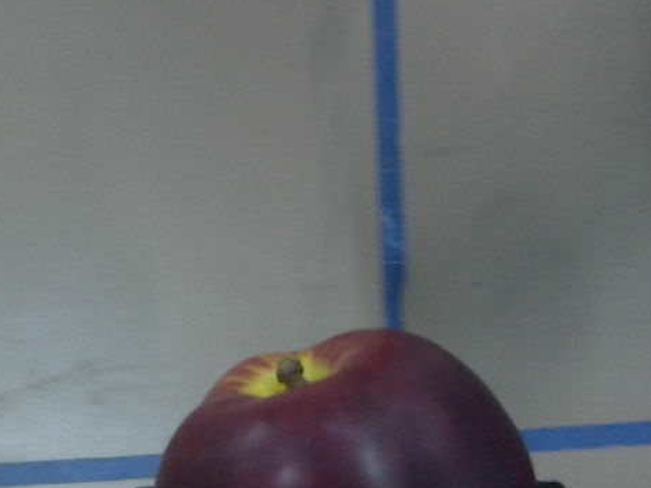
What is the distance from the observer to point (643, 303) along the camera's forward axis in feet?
0.86

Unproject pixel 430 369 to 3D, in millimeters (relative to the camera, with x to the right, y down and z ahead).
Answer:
(28, 33, 171)

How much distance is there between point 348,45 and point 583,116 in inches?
3.79

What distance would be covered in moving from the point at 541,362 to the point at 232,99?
0.528 ft

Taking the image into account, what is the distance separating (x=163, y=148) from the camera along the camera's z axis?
25.5 centimetres

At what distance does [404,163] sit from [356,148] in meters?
0.02

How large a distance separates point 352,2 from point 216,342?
14.4 centimetres

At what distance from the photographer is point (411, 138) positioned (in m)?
0.26

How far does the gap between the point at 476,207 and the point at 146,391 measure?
15.0cm

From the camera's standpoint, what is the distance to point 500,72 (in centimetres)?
26.0

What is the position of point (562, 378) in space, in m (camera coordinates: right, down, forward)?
(0.095, 0.054, 0.261)

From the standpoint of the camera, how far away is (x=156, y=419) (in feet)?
0.84

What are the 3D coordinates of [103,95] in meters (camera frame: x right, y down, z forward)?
(-0.087, -0.059, 0.254)

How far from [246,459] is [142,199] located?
139 millimetres

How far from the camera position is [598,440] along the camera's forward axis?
0.860ft

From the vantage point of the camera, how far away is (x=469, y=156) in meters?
0.26

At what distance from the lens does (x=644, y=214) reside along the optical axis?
0.26 meters

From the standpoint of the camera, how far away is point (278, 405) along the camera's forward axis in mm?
155
